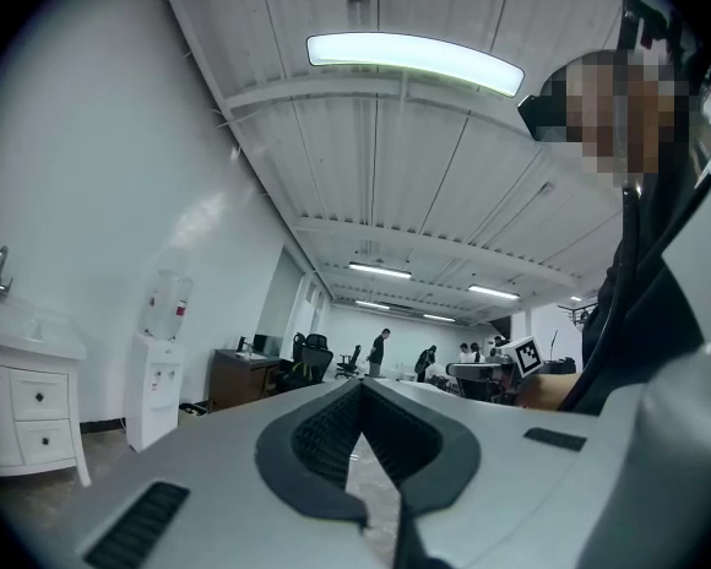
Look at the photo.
> Which lies at a shorter distance from the camera: the surface at (319, 379) or the surface at (482, 248)?
The surface at (319, 379).
> Now determine: the surface at (226, 299) or the surface at (327, 283), which is farther from the camera?
The surface at (327, 283).
> Which is nearest the camera out of the surface at (345, 297) and the surface at (278, 195)?
The surface at (278, 195).
> Now find how far the surface at (345, 297) is from the surface at (327, 283). No need to be exact.
2 feet.
> the depth at the surface at (237, 302)? No need to be exact.
7 feet.
